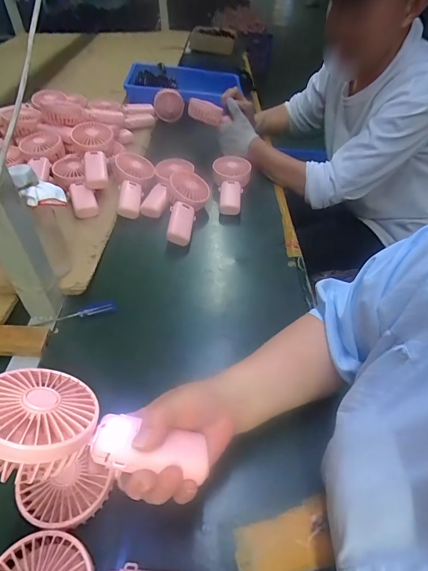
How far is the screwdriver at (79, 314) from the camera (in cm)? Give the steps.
Edges: (33, 324), (116, 308)
True span across the line of sight ≈ 12.7 cm
Span in pixels = √((116 − 33)² + (324 − 308)²) = 85 px
Focal length ≈ 340 px
Depth = focal length × true span / span in pixels = 340 × 12.7 / 85 = 50.8 cm
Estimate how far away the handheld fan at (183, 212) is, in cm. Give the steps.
Edges: (187, 171), (185, 246)
True span across the line of sight ≈ 15.2 cm
Span in pixels = √((187 − 185)² + (246 − 171)²) = 75 px
Depth = focal length × true span / span in pixels = 340 × 15.2 / 75 = 68.9 cm
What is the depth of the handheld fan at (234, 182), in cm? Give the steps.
Edges: (232, 156), (232, 216)
True span across the line of sight ≈ 13.6 cm
Span in pixels = 216 − 156 = 60 px
Depth = focal length × true span / span in pixels = 340 × 13.6 / 60 = 77.1 cm
